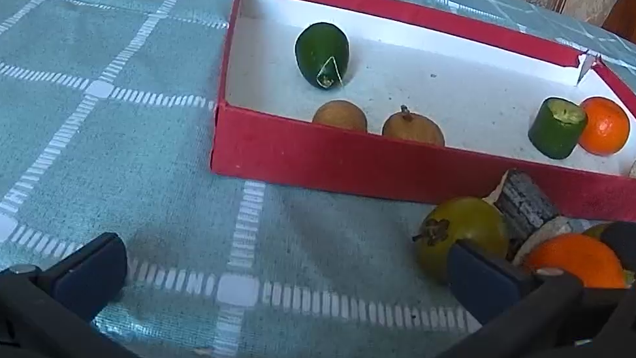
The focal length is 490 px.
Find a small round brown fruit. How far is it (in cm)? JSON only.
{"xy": [403, 124], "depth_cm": 21.4}
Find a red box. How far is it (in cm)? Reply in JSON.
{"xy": [497, 74], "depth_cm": 35.4}
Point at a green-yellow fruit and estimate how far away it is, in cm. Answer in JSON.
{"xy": [465, 218], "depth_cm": 16.0}
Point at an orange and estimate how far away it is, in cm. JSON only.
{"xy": [606, 132], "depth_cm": 27.4}
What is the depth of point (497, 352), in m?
0.066
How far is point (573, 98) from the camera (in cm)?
35.8
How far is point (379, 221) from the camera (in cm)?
19.5
